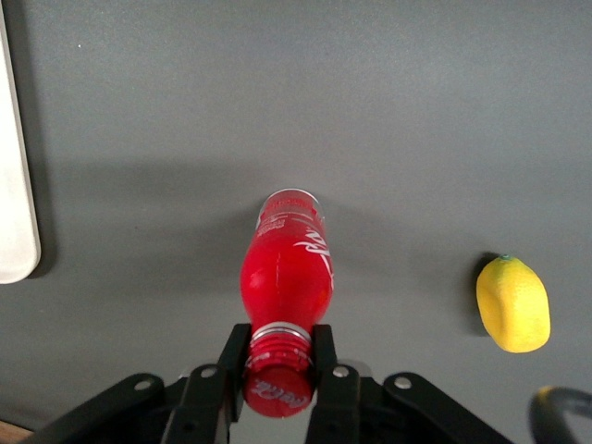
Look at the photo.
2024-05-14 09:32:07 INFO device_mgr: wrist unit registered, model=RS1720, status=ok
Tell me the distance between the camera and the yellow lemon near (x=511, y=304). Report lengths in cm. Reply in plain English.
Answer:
The camera sees the yellow lemon near (x=511, y=304) at a depth of 27.5 centimeters.
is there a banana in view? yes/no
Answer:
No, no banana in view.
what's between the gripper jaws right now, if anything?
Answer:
The gripper is holding a red bottle by its neck, near the cap.
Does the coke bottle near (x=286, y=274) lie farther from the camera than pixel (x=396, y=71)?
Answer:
Nope
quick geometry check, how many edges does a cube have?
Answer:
A cube has 12 edges.
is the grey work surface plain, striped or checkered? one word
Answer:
Plain
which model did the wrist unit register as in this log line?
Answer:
The wrist unit registered as model RS1720.
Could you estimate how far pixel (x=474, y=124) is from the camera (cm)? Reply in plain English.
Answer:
The camera sees pixel (x=474, y=124) at a depth of 27.0 centimeters.
